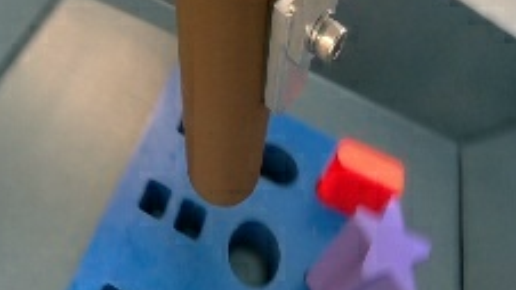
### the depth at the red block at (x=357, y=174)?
Approximately 274 mm

